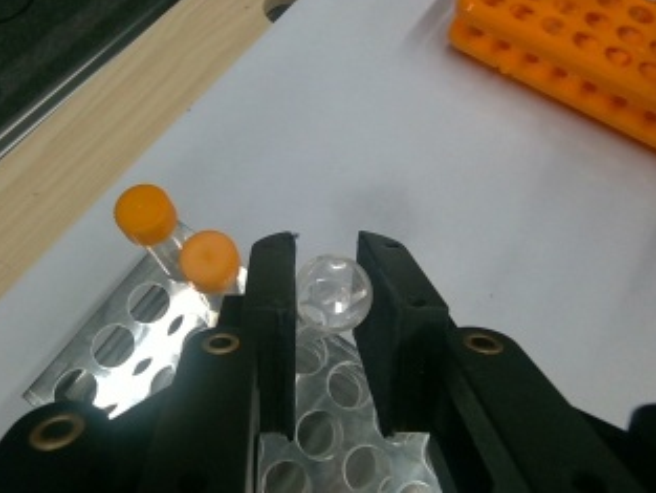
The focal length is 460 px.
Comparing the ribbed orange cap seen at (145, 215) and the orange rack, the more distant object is the orange rack.
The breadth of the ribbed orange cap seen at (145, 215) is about 2.3 cm.
